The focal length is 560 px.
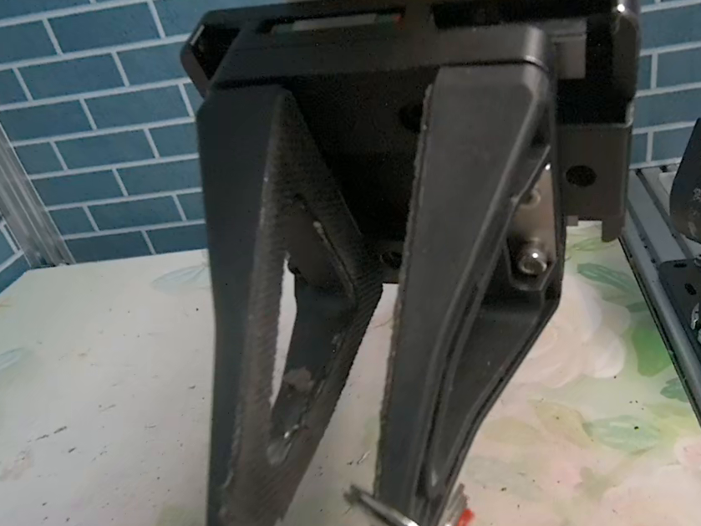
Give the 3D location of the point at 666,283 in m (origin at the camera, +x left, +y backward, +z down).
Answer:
(-0.259, -0.421, 0.017)

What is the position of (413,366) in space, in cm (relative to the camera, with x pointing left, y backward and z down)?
(-1.1, -9.1, 1.6)

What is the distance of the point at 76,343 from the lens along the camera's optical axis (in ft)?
1.914

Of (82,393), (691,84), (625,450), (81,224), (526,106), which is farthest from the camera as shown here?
(81,224)

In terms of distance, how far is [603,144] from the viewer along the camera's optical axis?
10.8 cm

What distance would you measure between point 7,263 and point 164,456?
0.461 m

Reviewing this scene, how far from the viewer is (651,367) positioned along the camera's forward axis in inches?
14.41

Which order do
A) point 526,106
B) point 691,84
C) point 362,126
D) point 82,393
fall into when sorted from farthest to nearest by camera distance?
point 691,84, point 82,393, point 362,126, point 526,106

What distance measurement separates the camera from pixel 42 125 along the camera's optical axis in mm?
731

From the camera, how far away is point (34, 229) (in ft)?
2.565

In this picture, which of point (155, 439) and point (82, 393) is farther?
point (82, 393)

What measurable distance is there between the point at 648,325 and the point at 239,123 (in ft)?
1.279

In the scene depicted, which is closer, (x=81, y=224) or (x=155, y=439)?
(x=155, y=439)

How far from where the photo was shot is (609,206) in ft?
0.392

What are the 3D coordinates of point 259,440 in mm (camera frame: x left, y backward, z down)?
(14, -100, 28)

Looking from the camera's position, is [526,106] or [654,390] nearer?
[526,106]

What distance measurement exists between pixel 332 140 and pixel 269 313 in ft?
0.117

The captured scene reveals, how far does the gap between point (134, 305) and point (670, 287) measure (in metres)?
0.510

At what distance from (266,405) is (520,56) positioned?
0.070 metres

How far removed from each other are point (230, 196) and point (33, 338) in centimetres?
58.2

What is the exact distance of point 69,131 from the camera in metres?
0.728

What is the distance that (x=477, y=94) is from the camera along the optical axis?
94 millimetres

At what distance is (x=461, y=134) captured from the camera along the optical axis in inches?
3.69
